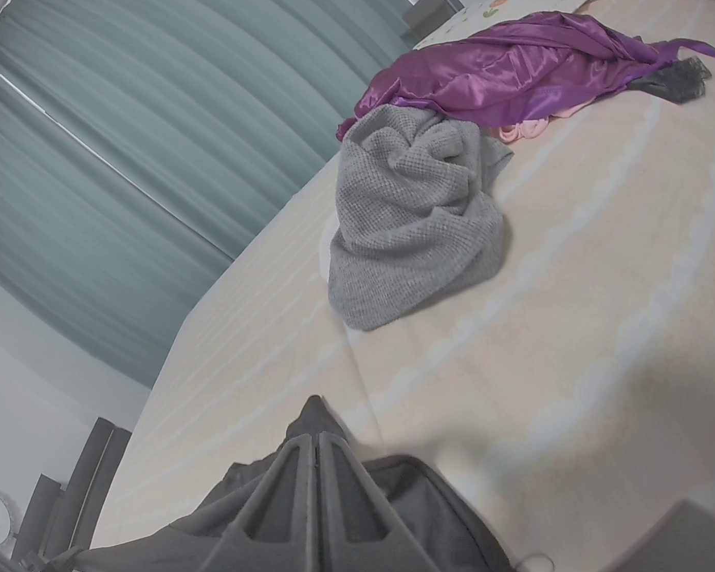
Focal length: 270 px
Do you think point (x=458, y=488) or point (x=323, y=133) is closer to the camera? That would be point (x=458, y=488).
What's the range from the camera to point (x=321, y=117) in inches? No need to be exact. About 48 inches.
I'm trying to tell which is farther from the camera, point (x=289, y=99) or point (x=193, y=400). My answer is point (x=289, y=99).
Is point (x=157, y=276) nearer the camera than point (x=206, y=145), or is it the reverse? Point (x=206, y=145), it seems.
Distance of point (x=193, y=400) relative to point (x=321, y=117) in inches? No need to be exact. About 53 inches, straight-line.
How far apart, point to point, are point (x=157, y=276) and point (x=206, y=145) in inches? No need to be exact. It's about 35 inches.
